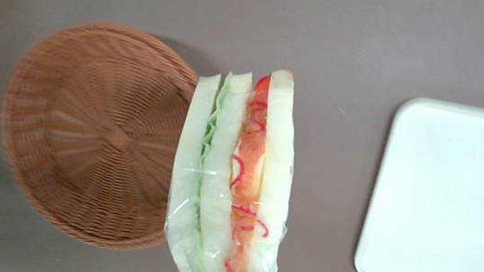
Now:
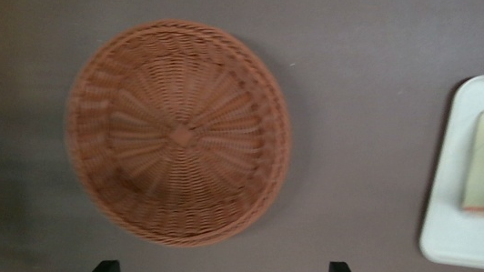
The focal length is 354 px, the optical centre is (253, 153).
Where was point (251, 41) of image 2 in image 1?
[192, 47]
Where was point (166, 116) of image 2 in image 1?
[104, 118]
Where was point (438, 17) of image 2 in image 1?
[382, 35]
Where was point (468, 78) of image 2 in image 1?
[410, 98]
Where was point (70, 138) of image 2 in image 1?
[4, 135]
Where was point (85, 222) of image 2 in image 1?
[26, 216]
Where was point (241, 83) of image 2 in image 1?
[178, 90]
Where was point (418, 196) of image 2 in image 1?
[356, 213]
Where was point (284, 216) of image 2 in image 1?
hidden
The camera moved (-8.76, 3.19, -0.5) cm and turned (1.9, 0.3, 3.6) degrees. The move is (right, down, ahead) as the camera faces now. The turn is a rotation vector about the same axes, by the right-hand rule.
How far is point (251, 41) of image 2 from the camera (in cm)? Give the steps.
In image 1: (192, 47)
Lens distortion: small
With the camera's turn undone = (192, 47) rotated by (-1.9, -0.3, -3.6) degrees = (185, 64)
Disparity in x = 185 − 251 = -66 px
Pixels from centre = 185 − 253 = -68 px
Depth = (focal length × move right − pixels from centre × move ahead) ÷ disparity = (354 × (-8.76) − (-68) × (-0.5)) ÷ (-66) = (-3101.04 − 34) ÷ (-66) = -3135.04 ÷ (-66) = 47.5 cm
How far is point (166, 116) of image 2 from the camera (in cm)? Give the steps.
In image 1: (104, 118)
Lens distortion: small
With the camera's turn undone = (104, 118) rotated by (-1.9, -0.3, -3.6) degrees = (101, 139)
Disparity in x = 101 − 166 = -65 px
Pixels from centre = 101 − 253 = -152 px
Depth = (focal length × move right − pixels from centre × move ahead) ÷ disparity = (354 × (-8.76) − (-152) × (-0.5)) ÷ (-65) = (-3101.04 − 76) ÷ (-65) = -3177.04 ÷ (-65) = 48.9 cm
